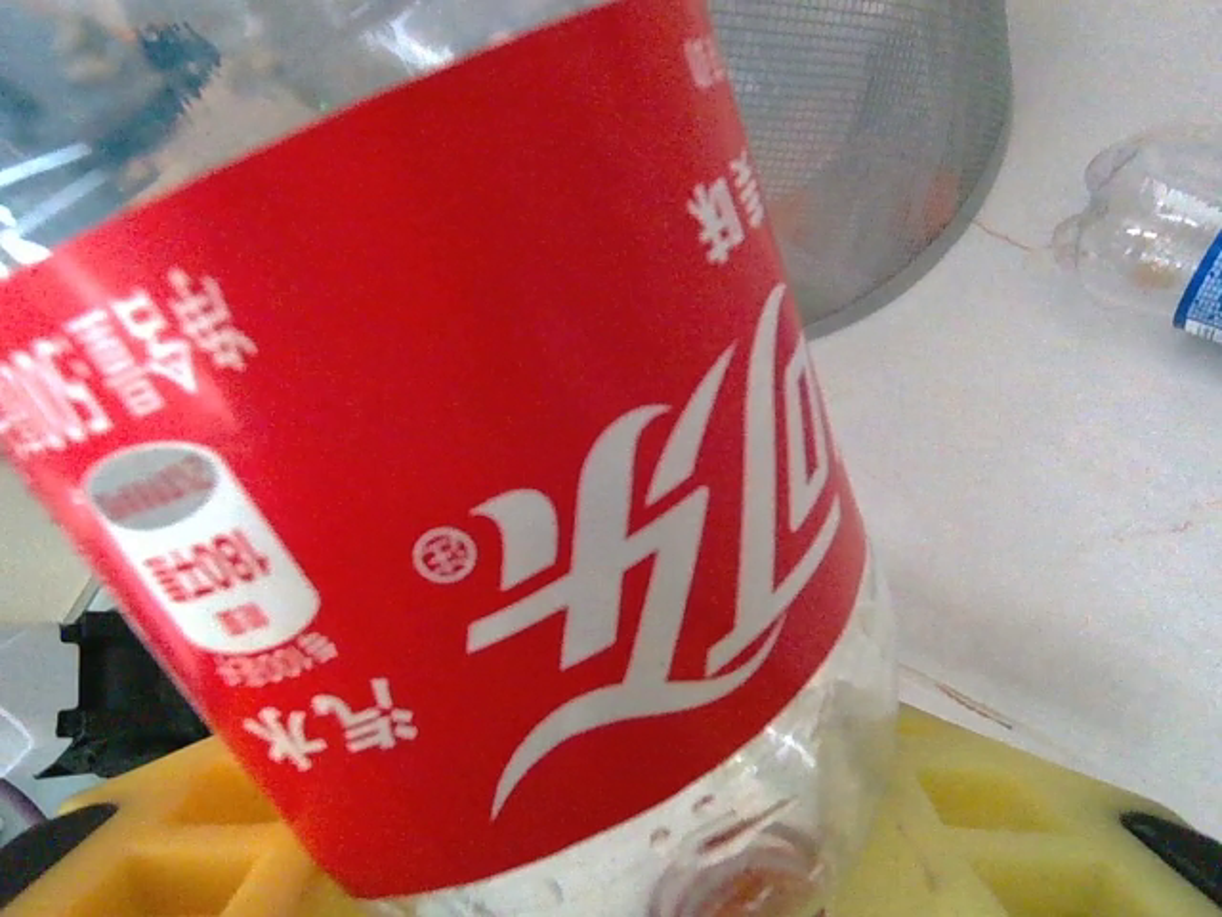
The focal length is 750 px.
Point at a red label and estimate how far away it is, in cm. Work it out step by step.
Position in the image: (480, 480)
Opposite edges: (306, 129), (625, 821)
Size in pixels = sqrt((625 - 306)^2 + (821 - 129)^2) = 762 px
True size: about 5.3 cm
Depth = focal length * true size / size in pixels = 750 * 5.3 / 762 = 5.2 cm
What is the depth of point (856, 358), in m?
0.342
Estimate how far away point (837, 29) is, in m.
0.238
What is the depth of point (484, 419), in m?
0.050
